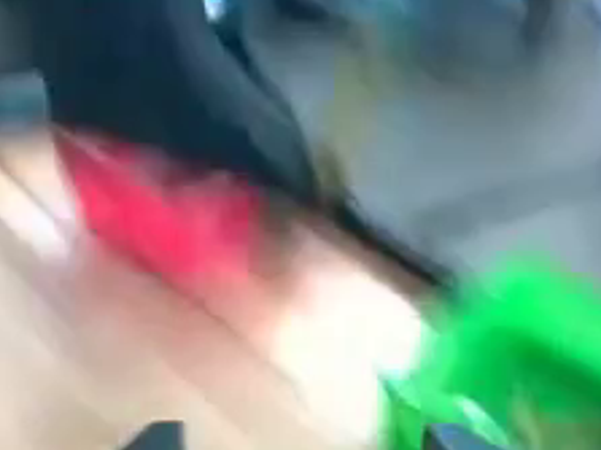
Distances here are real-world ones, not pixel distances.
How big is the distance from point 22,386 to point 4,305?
0.231 feet

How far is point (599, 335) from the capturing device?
472 mm

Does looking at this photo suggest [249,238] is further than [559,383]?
Yes

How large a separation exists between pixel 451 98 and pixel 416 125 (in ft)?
1.15

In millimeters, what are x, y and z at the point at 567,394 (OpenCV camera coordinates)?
(145, 93, 484)

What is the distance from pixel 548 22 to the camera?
410.2 centimetres

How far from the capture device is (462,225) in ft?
8.41

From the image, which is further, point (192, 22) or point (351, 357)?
point (351, 357)

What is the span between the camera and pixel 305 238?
60.9 centimetres

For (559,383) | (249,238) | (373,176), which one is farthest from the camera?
(373,176)

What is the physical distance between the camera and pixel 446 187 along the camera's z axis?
2770 mm

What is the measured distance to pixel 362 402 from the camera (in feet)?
1.51

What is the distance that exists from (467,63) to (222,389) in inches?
141.25

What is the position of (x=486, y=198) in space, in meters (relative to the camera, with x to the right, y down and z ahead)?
(0.561, -0.076, 2.755)

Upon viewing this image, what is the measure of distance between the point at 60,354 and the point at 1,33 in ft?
0.78

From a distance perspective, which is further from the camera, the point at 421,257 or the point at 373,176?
the point at 373,176

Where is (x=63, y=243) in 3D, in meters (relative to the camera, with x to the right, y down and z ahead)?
(-0.149, 0.012, 0.549)

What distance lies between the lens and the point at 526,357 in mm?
495

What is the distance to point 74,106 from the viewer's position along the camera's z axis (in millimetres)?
251

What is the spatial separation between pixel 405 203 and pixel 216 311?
2.15 meters

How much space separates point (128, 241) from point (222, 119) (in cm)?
30.0

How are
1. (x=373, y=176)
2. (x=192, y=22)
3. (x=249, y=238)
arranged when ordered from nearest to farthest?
(x=192, y=22)
(x=249, y=238)
(x=373, y=176)

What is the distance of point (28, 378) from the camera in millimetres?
432
